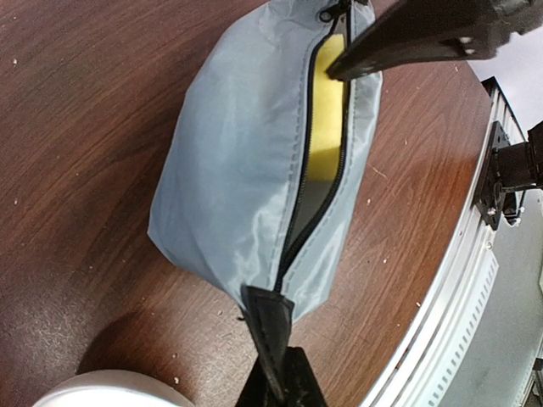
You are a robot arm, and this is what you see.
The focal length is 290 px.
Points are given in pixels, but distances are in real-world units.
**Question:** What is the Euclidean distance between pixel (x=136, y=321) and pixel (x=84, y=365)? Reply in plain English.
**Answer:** The 3D distance between pixel (x=136, y=321) and pixel (x=84, y=365) comes to 2.0 inches.

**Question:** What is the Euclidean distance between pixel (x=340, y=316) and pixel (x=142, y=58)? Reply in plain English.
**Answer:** The 3D distance between pixel (x=340, y=316) and pixel (x=142, y=58) comes to 10.0 inches.

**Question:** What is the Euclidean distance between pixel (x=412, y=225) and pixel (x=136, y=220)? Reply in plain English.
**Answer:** The 3D distance between pixel (x=412, y=225) and pixel (x=136, y=220) comes to 9.5 inches.

